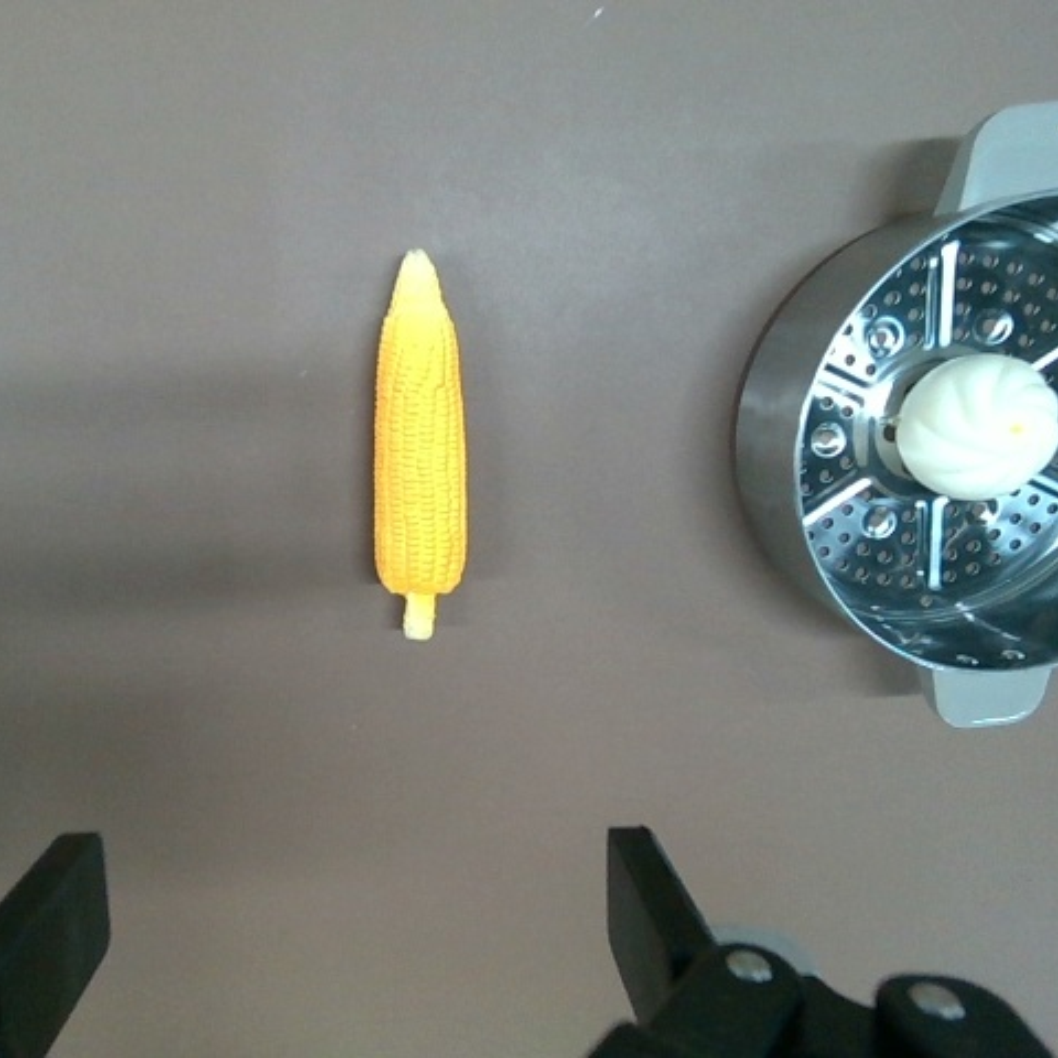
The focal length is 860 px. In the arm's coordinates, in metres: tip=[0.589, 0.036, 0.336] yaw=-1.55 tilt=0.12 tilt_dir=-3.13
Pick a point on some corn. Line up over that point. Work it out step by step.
Corn: at (422, 505)
Spot straight below the gripper: (389, 516)
Offset right in the image: about 0.017 m
Offset up in the image: about 0.006 m
Image right, in the arm's axes = (cos(yaw), sin(yaw)) = (cos(-1.55), sin(-1.55)) = (0.021, -1.000)
Image up, in the arm's axes = (-sin(yaw), cos(yaw)) = (1.000, 0.021)
Move = offset right * image right + offset up * image up = 0.017 * (0.021, -1.000) + 0.006 * (1.000, 0.021) = (0.006, -0.017) m
Goal = tip + move = (0.589, 0.036) + (0.006, -0.017) = (0.595, 0.019) m
Distance to move = sqrt(0.006^2 + (-0.017)^2) = 0.018 m
Lined up before the move (within 0.02 m)? 0.018 < 0.02, so yes
